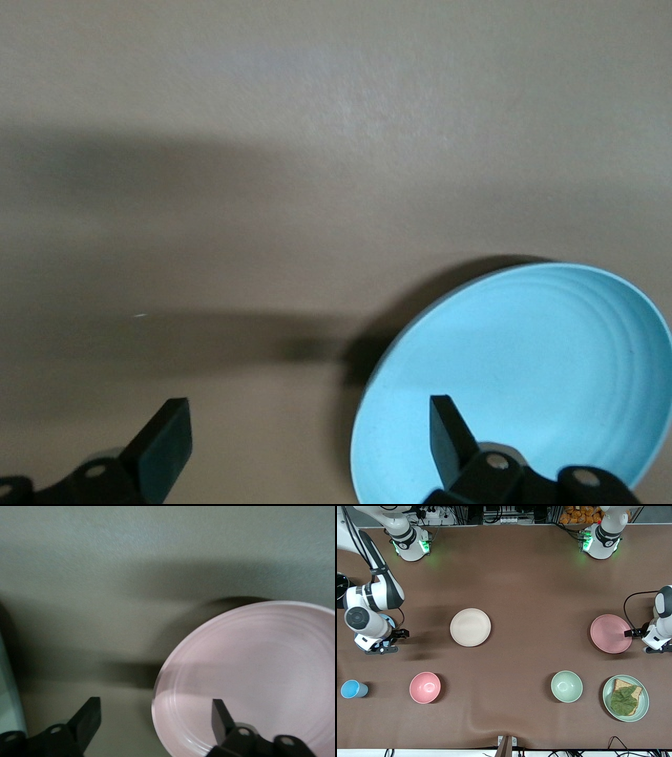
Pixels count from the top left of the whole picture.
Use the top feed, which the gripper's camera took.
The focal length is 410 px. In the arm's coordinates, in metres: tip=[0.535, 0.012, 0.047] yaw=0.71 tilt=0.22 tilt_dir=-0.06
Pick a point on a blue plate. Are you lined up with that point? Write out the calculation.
Blue plate: pixel (525, 378)
Where the gripper would land: (300, 341)
Offset right in the image ~ 0.132 m
Offset up in the image ~ -0.035 m
Image right, in the arm's axes = (cos(yaw), sin(yaw)) = (cos(0.71), sin(0.71)) = (0.758, 0.652)
Image up, in the arm's axes = (-sin(yaw), cos(yaw)) = (-0.652, 0.758)
Move = offset right * image right + offset up * image up = 0.132 * (0.758, 0.652) + (-0.035) * (-0.652, 0.758) = (0.123, 0.060) m
Goal = tip + move = (0.535, 0.012) + (0.123, 0.060) = (0.658, 0.072) m
Distance to move = sqrt(0.123**2 + 0.060**2) = 0.137 m
Lined up (within 0.02 m)? 0.137 >= 0.02, so no
